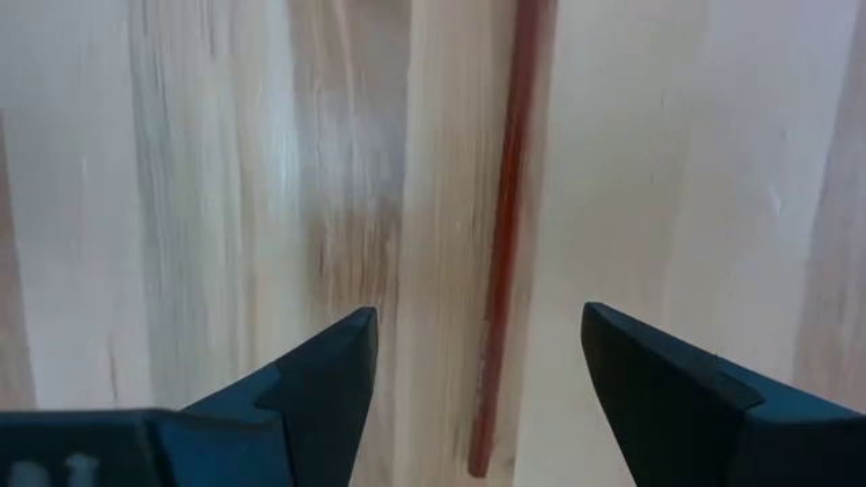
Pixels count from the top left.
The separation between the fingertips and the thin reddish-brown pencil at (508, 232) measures 1.7 in.
